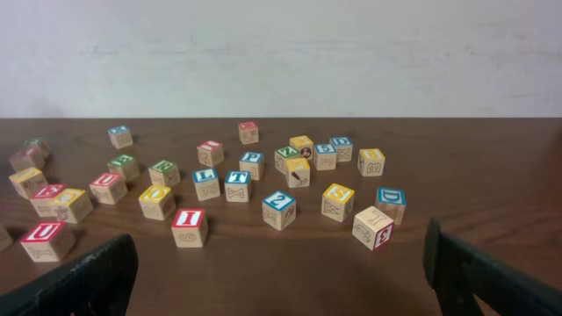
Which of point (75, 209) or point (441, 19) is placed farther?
point (441, 19)

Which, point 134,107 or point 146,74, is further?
point 134,107

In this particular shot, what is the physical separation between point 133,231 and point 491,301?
358mm

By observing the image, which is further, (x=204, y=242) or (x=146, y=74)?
(x=146, y=74)

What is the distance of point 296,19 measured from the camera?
52.7cm

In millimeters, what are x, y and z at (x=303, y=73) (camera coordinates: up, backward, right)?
(169, -577, 51)

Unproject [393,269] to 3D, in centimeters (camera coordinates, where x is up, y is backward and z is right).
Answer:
(-11.6, -28.9, 11.8)

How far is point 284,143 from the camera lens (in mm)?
524

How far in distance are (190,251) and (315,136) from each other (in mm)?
321

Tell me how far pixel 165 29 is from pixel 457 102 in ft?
2.01

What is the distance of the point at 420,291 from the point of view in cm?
26.7

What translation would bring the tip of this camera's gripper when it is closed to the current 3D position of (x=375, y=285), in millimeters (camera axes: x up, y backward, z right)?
(-90, -179, 94)

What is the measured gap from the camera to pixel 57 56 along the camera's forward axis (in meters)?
0.58

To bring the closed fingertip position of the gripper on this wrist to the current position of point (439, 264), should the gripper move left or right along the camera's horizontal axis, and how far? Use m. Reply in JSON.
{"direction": "right", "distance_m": 0.051}

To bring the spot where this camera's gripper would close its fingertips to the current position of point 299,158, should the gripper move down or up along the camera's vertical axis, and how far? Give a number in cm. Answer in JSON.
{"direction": "up", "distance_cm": 3.2}

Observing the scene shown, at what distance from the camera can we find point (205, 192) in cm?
38.3

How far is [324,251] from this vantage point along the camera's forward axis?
1.017 ft

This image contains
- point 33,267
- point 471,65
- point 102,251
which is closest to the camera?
point 102,251

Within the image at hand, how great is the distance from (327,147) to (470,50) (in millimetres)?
365

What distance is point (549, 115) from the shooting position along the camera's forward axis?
60.8 cm

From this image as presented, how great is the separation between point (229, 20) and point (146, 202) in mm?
371

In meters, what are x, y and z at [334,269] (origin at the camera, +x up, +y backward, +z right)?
(-0.116, -0.290, 0.057)

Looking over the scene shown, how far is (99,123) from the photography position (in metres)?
0.62

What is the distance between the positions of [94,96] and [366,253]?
0.64 metres

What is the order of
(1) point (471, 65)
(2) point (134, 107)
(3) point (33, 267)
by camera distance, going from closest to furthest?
(3) point (33, 267), (1) point (471, 65), (2) point (134, 107)

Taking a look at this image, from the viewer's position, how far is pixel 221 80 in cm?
59.1

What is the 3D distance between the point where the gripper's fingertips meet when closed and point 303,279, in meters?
0.21
